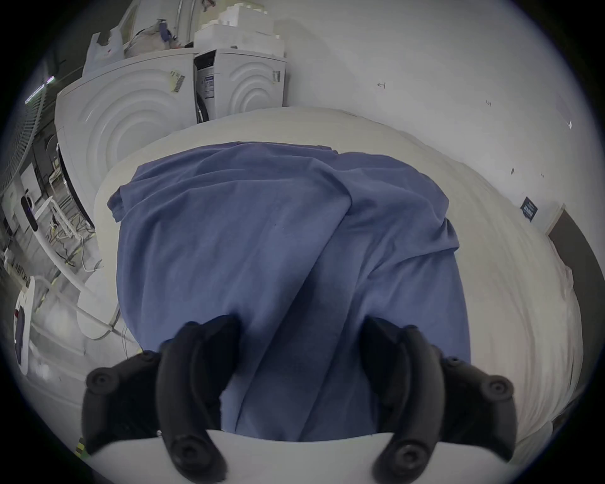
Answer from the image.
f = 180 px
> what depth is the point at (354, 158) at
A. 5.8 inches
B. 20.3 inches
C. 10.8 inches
C. 10.8 inches
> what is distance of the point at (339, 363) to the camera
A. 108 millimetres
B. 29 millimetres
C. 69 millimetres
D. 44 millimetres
A. 108 millimetres
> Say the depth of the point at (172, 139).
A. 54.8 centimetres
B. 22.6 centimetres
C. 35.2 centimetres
C. 35.2 centimetres
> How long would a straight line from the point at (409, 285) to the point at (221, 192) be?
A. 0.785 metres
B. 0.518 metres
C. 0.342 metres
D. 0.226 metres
D. 0.226 metres
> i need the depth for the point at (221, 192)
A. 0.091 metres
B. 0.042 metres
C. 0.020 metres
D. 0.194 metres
D. 0.194 metres
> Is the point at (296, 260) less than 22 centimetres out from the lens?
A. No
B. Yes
B. Yes
